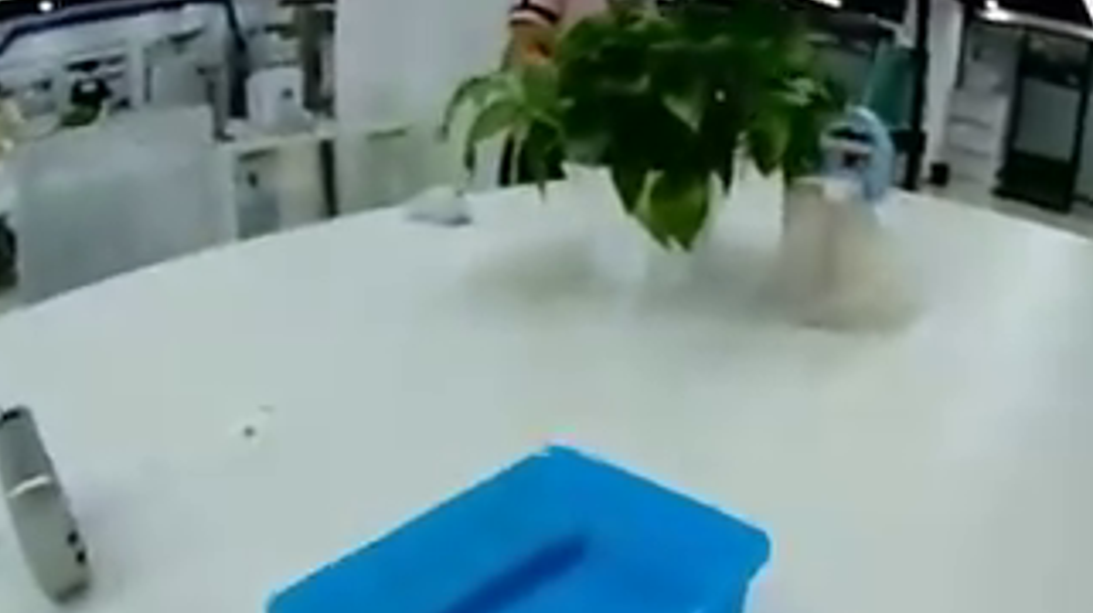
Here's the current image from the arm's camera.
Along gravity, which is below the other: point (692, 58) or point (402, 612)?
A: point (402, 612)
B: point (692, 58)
A: point (402, 612)
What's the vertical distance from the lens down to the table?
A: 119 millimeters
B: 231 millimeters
B: 231 millimeters
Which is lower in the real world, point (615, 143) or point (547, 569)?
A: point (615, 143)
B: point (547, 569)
B: point (547, 569)
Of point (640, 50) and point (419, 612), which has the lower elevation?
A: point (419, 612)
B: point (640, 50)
A: point (419, 612)
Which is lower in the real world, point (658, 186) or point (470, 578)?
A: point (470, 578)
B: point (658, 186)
A: point (470, 578)
